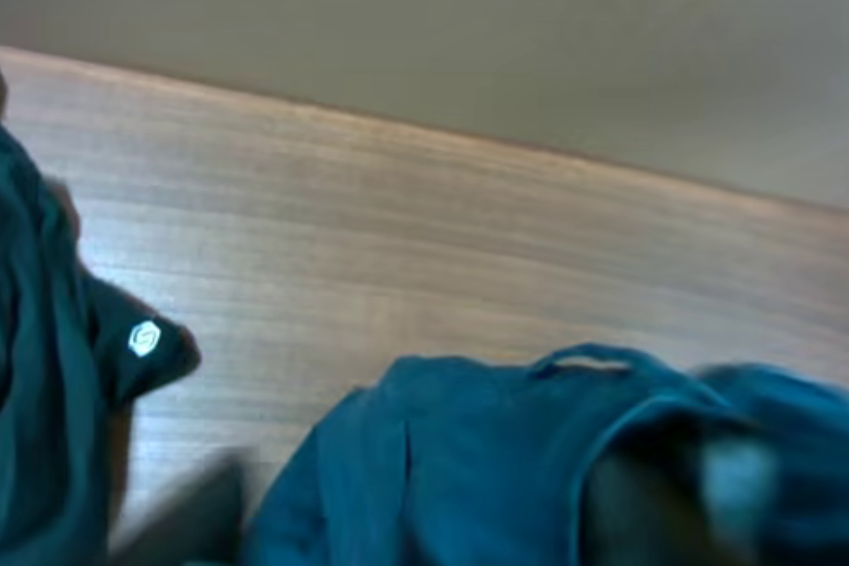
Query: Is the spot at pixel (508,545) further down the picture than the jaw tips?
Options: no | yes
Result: yes
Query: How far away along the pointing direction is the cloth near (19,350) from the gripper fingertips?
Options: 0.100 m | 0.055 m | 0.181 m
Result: 0.181 m
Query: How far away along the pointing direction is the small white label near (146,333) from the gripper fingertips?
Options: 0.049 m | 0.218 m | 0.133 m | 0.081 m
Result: 0.218 m
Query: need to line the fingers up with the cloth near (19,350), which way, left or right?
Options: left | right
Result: left
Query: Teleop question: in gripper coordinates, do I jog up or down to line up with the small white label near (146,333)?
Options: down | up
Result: down
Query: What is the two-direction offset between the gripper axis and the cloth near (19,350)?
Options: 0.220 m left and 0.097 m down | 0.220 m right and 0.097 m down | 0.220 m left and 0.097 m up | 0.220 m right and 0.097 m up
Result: 0.220 m left and 0.097 m down
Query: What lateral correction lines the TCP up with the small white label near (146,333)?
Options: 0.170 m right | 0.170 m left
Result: 0.170 m left
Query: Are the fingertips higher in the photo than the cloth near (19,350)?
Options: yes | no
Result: no
